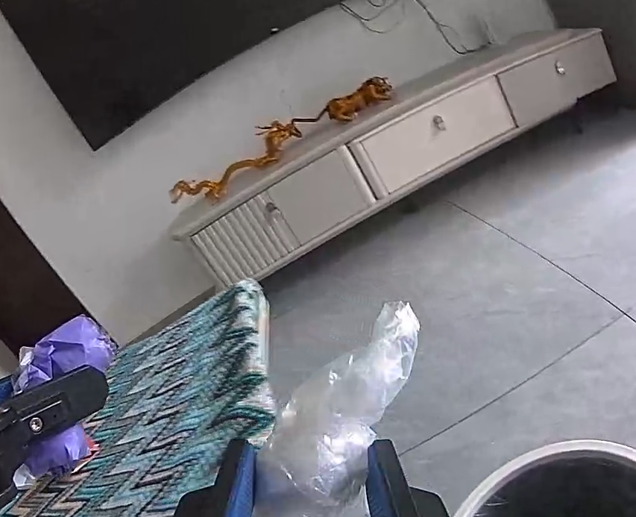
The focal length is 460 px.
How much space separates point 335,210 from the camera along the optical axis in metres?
1.55

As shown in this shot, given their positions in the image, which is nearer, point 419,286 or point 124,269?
point 419,286

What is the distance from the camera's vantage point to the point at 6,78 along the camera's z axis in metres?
1.43

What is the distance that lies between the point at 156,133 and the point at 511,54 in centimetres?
133.8

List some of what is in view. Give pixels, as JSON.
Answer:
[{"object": "crumpled clear plastic bag", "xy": [340, 490]}]

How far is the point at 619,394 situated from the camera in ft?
2.15

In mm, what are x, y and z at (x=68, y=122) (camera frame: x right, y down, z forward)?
(-945, -563, 1541)

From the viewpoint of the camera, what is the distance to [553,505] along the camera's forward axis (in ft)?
1.30

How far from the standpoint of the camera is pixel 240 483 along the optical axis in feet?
0.31

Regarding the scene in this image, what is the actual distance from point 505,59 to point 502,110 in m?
0.20

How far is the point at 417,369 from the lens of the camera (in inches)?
39.08

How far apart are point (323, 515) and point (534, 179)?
1582mm

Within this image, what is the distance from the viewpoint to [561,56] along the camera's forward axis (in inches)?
57.54

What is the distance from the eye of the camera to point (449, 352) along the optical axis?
3.233 ft

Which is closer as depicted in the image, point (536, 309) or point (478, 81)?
point (536, 309)

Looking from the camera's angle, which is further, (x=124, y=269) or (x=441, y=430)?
(x=124, y=269)

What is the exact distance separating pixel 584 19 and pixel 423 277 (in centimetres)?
140.2

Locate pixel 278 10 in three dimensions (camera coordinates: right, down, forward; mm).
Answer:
(-138, -924, 1517)
